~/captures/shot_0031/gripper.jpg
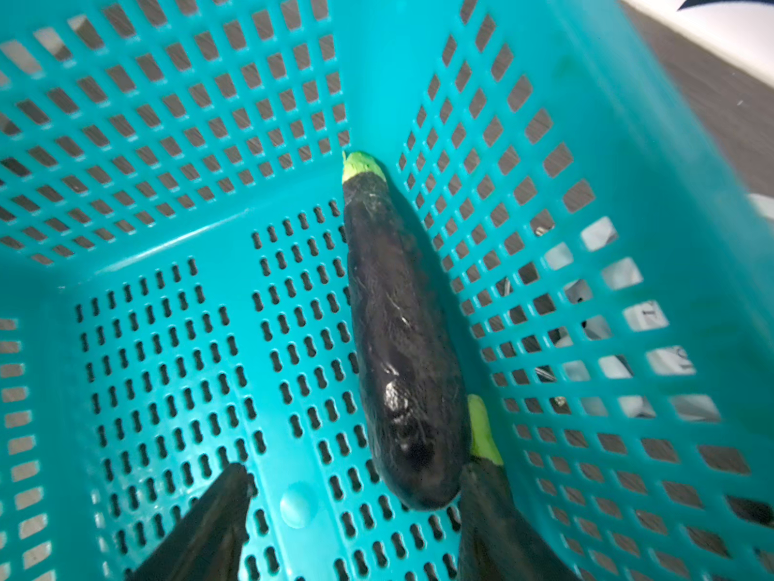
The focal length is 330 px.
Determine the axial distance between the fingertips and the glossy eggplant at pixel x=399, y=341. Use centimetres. 4 centimeters
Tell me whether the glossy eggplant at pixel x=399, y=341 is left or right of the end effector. right
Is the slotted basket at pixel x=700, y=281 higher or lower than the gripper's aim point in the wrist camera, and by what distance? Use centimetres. up by 6 centimeters
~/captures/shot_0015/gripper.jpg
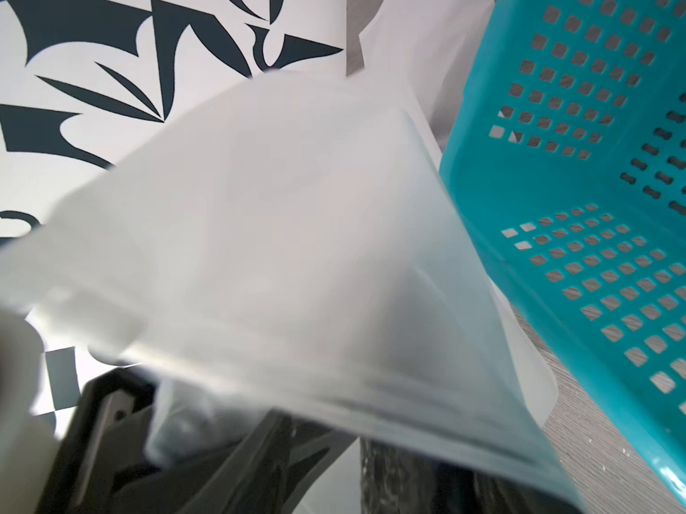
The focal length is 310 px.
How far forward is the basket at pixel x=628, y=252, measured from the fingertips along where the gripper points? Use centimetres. 8 centimeters
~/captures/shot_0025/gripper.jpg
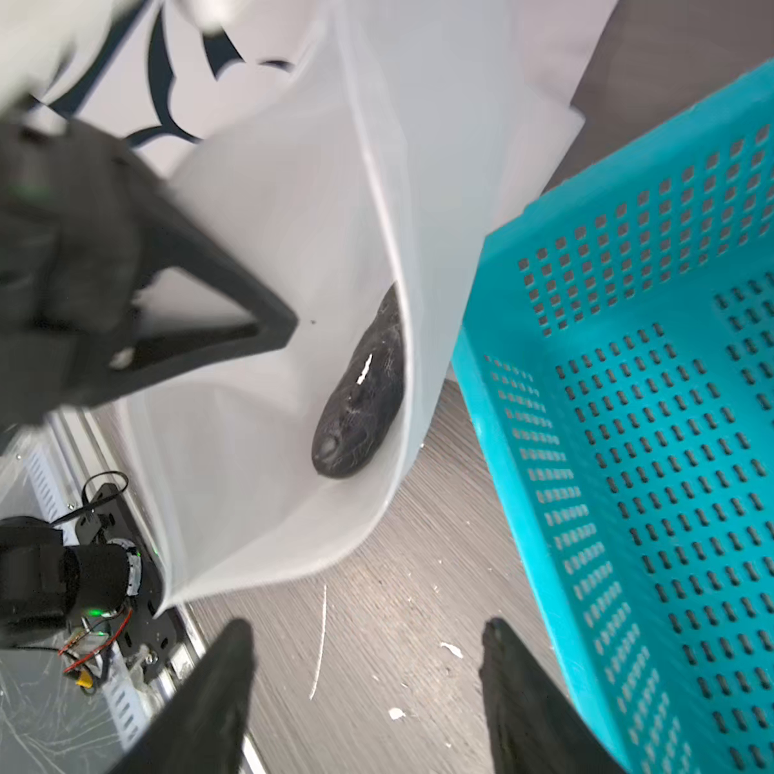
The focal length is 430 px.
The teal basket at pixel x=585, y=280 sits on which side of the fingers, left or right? right
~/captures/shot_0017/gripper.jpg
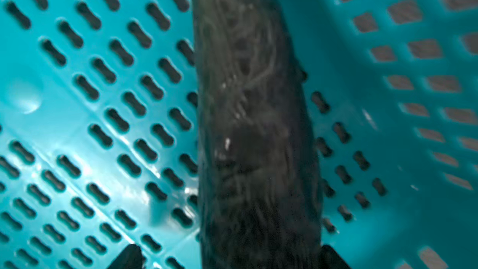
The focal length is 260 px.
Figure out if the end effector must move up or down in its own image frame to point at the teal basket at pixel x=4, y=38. up
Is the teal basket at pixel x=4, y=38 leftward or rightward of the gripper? left
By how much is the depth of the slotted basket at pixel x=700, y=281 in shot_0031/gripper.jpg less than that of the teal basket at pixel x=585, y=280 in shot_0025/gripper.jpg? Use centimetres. 20 centimeters
